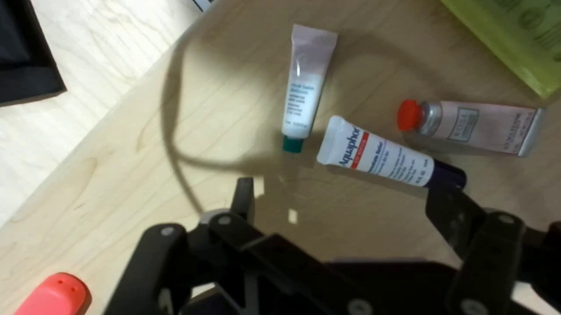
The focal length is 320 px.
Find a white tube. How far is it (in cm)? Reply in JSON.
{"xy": [307, 88], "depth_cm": 18.0}
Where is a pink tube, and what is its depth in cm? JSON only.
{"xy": [482, 124], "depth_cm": 17.6}
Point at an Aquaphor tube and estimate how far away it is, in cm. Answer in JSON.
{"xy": [381, 155], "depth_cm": 18.0}
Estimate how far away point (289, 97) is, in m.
0.184
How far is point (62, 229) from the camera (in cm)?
23.0
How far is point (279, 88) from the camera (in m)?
0.187
